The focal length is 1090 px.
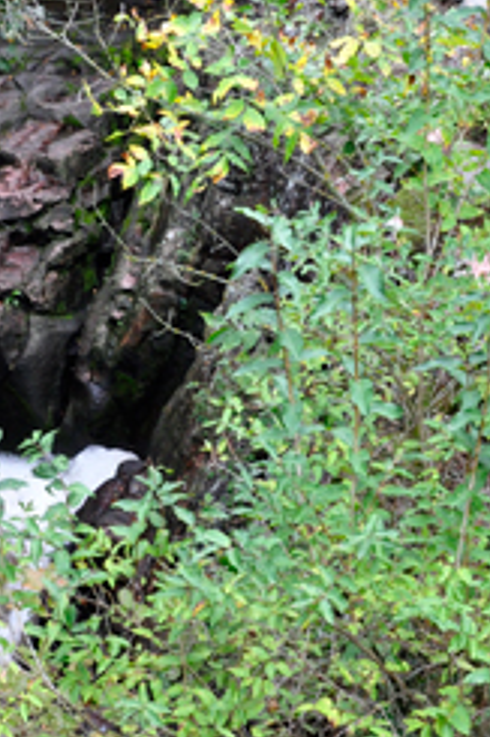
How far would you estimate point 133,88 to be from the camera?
10.6ft

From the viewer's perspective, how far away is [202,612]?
9.68ft

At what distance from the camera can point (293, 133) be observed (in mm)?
2561

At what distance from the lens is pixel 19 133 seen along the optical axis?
863 centimetres

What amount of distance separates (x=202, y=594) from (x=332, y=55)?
4.99 feet

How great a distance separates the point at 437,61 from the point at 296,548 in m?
1.43

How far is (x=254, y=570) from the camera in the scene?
2.83 m

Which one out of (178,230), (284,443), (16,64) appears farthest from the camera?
(178,230)

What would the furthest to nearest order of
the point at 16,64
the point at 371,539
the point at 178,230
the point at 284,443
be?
1. the point at 178,230
2. the point at 16,64
3. the point at 284,443
4. the point at 371,539

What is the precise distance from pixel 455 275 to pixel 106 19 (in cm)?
725

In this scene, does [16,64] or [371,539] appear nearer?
[371,539]

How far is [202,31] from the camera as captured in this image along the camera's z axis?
8.65 ft

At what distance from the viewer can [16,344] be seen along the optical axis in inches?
322

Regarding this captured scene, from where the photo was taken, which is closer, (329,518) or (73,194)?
(329,518)

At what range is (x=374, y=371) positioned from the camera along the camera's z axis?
339 centimetres

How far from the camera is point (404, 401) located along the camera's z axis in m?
3.47

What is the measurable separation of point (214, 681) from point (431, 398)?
3.44 ft

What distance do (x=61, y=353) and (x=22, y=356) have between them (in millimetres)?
299

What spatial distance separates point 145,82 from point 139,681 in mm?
1698

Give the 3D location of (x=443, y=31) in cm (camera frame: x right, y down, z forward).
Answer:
(52, -89, 288)

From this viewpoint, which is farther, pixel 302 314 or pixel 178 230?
pixel 178 230

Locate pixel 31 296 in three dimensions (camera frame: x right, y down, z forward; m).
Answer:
(-1.64, -0.56, 8.21)

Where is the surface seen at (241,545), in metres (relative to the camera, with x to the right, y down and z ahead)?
(-0.01, 0.47, 2.96)
